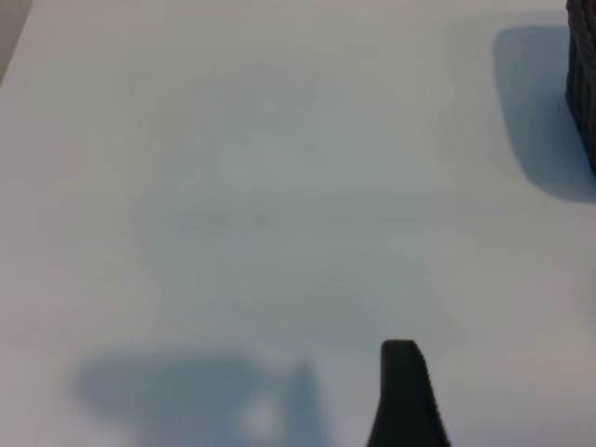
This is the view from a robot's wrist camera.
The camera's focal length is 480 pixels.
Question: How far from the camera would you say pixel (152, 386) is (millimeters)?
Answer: That's 314 mm.

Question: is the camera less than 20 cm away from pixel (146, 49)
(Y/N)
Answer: N

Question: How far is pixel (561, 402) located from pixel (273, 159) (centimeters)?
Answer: Somewhere around 27.1 cm.

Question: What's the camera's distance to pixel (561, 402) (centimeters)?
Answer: It's about 30.6 cm away.

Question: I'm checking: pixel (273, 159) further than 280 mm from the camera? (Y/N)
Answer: Y

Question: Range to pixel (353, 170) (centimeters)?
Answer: Close to 40.3 cm.

